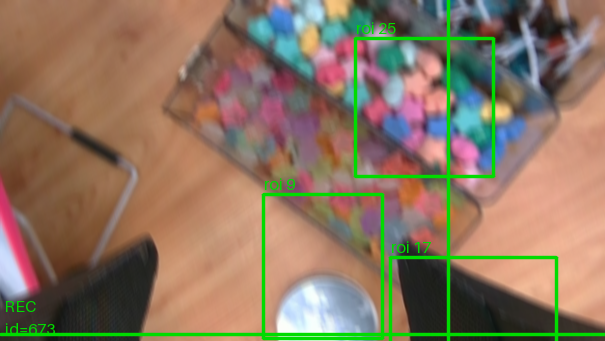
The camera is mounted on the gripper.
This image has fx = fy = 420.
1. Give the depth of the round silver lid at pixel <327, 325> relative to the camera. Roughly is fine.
In camera coordinates, the round silver lid at pixel <327, 325> has a depth of 35 cm.
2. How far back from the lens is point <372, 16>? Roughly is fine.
Measured from the camera, point <372, 16> is 34 cm away.
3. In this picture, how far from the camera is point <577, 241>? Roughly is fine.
The camera depth at point <577, 241> is 34 cm.
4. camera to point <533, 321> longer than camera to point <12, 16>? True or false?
False
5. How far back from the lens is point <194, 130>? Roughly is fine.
The depth of point <194, 130> is 33 cm.
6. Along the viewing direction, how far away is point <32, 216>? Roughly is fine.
The picture puts point <32, 216> at a depth of 39 cm.
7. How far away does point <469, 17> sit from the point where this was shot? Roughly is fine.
From where the picture was taken, point <469, 17> is about 33 cm away.
